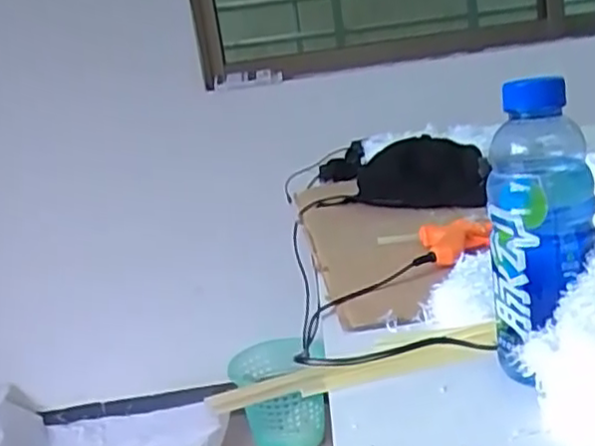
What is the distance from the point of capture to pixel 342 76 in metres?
2.228

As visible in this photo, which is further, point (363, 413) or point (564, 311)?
point (363, 413)

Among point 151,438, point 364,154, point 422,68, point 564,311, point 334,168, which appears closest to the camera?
point 564,311

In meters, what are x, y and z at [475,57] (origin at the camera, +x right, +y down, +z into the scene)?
(0.636, -0.591, 2.432)

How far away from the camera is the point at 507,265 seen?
0.478 meters

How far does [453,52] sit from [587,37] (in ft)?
1.644

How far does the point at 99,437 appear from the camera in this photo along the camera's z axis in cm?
224.5

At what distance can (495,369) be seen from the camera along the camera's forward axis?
19.99 inches

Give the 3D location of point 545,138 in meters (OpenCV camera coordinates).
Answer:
(0.172, -0.058, 0.470)

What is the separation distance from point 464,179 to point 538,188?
0.633 m

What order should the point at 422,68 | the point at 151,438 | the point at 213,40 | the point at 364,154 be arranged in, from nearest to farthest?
the point at 364,154, the point at 213,40, the point at 151,438, the point at 422,68

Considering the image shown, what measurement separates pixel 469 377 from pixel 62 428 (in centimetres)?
204.5

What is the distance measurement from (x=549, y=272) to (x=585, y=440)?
11.0 cm

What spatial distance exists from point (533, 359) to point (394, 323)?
20.5cm

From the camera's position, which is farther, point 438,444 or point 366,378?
point 366,378

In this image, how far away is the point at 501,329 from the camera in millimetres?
499

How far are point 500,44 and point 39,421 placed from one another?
208.4 cm

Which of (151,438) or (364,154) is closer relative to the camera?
(364,154)

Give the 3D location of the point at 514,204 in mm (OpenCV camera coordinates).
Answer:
(148, -13, 464)

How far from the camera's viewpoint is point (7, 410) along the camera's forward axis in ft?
7.608

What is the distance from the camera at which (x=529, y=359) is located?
0.437 metres

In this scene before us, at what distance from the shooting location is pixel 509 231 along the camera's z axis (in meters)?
0.465

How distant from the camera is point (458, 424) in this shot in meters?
0.445
